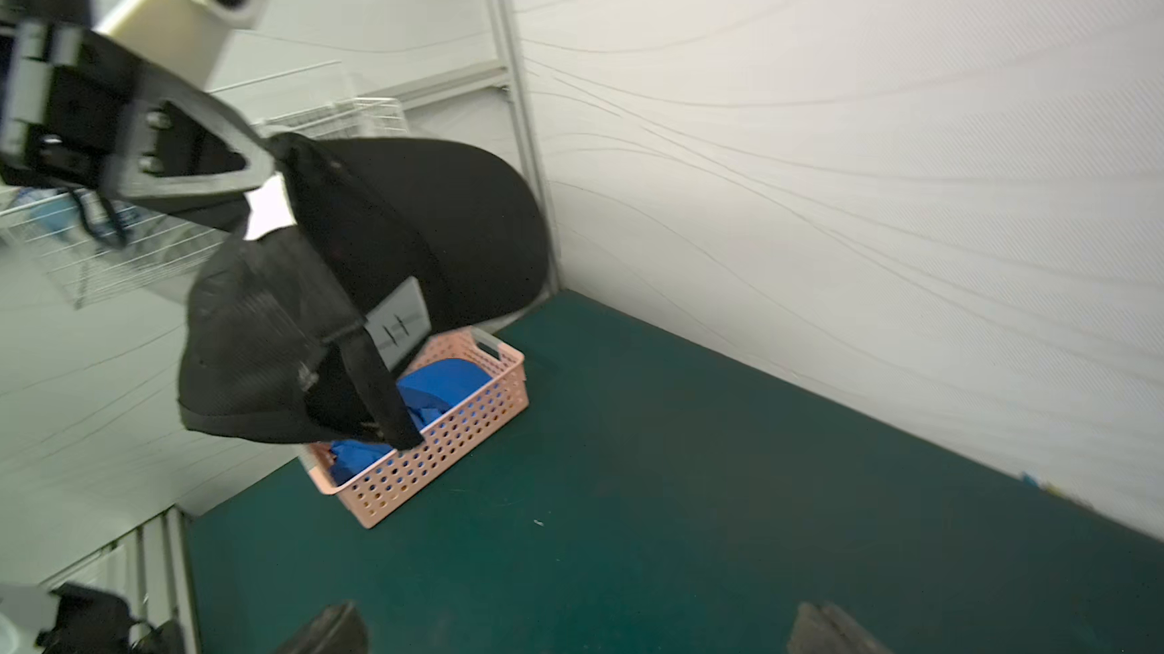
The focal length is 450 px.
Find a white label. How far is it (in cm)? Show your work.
Position in the image: (401, 319)
Edge pixels: (383, 300), (419, 344)
Span in pixels = √((419 - 383)² + (344 - 300)²) = 57 px
Actual span ≈ 2.9 cm
Depth = focal length × actual span / span in pixels = 450 × 2.9 / 57 = 22.9 cm
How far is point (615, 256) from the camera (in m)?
0.83
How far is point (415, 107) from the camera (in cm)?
67.3
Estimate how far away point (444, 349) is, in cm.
77.2
